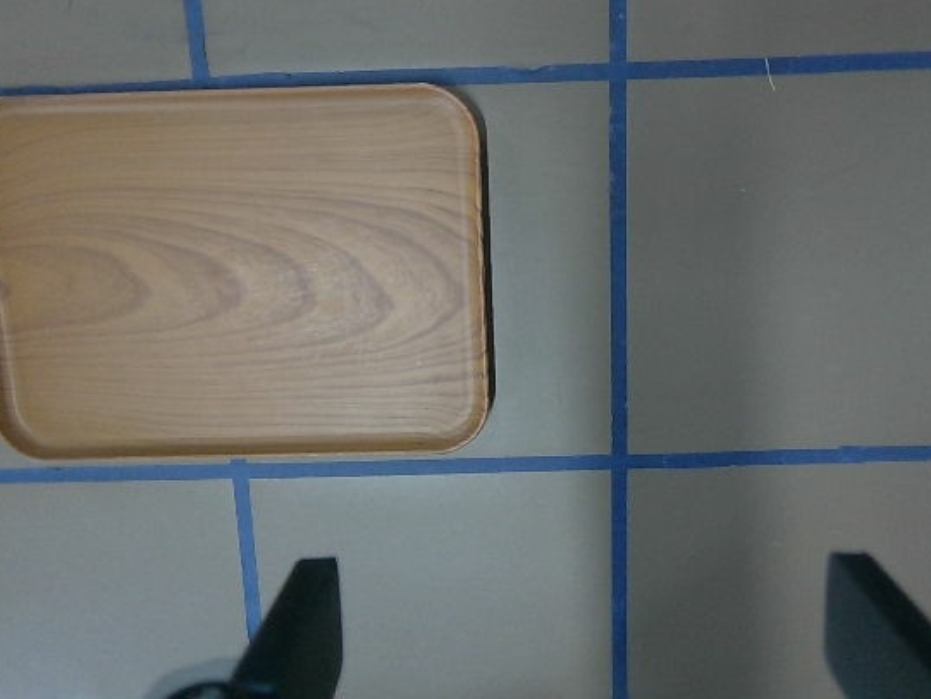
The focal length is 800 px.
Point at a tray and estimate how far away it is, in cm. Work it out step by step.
Pixel: (219, 272)
Edge pixels: (219, 92), (230, 453)
Size in pixels = √((230 − 219)² + (453 − 92)²) = 361 px
True size ≈ 22.4 cm
Distance = focal length × true size / size in pixels = 800 × 22.4 / 361 = 49.6 cm
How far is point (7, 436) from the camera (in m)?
0.50
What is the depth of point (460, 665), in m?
0.54
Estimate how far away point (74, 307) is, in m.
0.49
